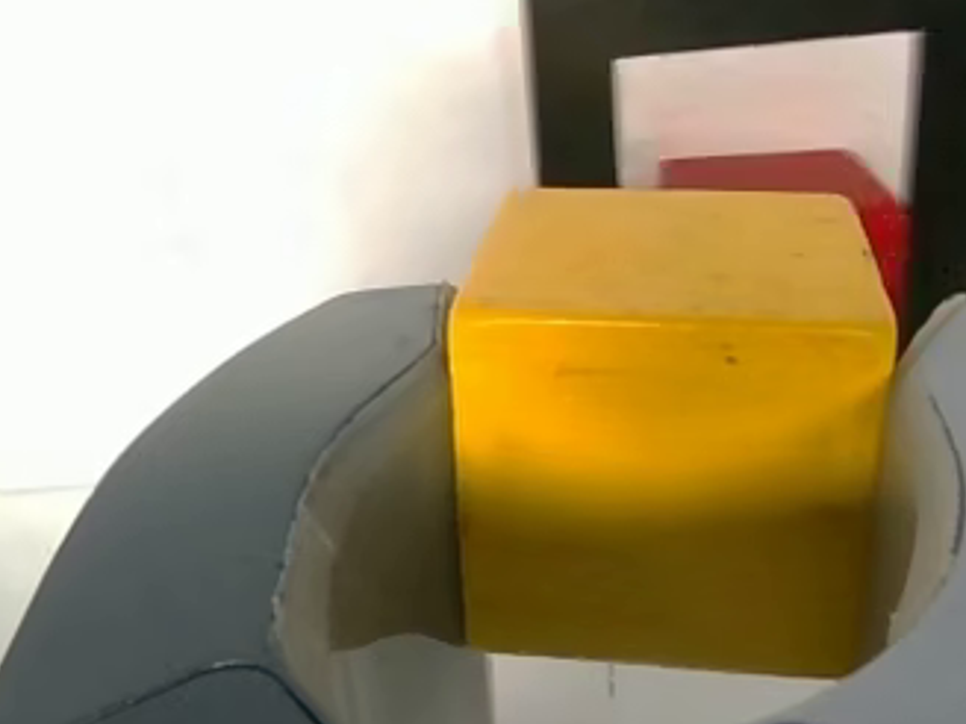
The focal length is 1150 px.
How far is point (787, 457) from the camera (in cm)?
10.4
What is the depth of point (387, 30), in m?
0.235
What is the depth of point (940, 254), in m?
0.254
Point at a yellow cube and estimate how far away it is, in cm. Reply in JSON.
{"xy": [672, 425], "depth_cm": 10.4}
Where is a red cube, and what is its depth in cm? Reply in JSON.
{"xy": [770, 172], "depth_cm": 23.7}
